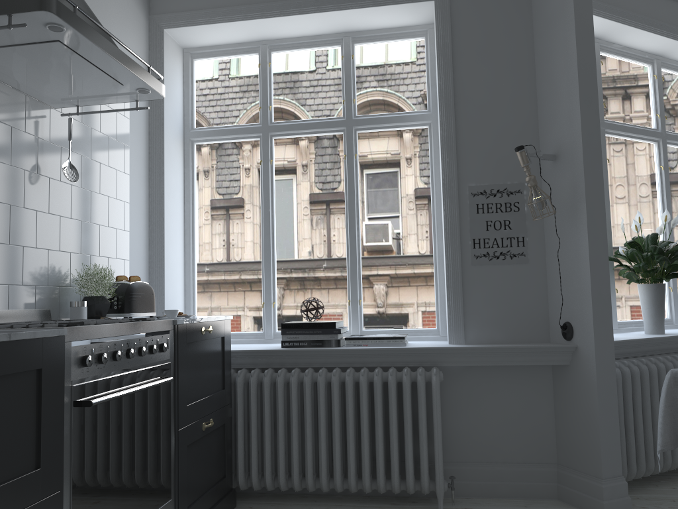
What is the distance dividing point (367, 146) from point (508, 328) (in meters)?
1.47

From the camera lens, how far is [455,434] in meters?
3.29

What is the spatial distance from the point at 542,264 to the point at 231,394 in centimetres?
187

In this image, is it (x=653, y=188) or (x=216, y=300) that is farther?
(x=653, y=188)

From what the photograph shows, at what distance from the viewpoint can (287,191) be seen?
3.92m

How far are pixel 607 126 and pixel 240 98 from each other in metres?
2.54

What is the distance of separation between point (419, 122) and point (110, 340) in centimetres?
245

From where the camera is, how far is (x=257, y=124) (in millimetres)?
3965

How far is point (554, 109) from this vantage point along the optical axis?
10.6 feet

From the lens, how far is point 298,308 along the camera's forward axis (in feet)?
12.6

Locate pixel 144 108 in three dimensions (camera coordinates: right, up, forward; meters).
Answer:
(-0.89, 0.67, 2.68)

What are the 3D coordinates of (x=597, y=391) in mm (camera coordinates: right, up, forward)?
(1292, -683, 2933)

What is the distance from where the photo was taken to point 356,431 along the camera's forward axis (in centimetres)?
330

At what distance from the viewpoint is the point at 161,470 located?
7.84 feet

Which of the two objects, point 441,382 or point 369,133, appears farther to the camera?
point 369,133

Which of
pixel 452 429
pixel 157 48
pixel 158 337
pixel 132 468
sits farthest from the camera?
pixel 157 48

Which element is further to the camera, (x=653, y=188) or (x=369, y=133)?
(x=653, y=188)

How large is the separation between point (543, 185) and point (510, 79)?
2.11 feet

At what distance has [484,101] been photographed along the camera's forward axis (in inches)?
134

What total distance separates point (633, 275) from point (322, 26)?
2.56 metres

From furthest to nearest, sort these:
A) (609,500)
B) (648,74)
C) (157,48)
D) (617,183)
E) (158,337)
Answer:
(648,74)
(617,183)
(157,48)
(609,500)
(158,337)

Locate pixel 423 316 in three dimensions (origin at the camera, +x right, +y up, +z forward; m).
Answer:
(0.53, -0.39, 3.71)

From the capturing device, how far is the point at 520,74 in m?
3.38
